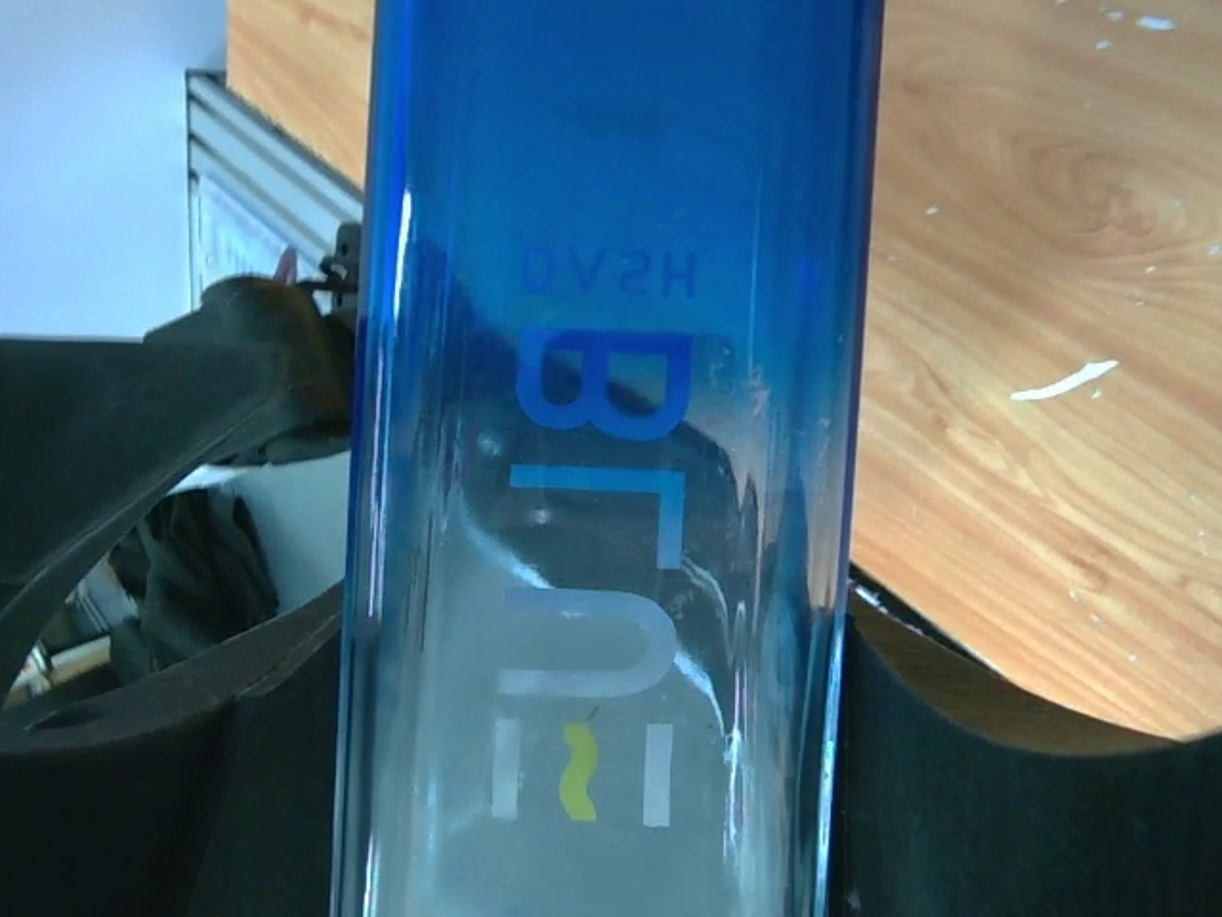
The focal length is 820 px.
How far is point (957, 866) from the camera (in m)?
0.065
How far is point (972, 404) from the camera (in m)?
0.295
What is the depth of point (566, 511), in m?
0.090
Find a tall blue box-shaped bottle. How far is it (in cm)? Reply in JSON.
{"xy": [619, 209], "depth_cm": 8.9}
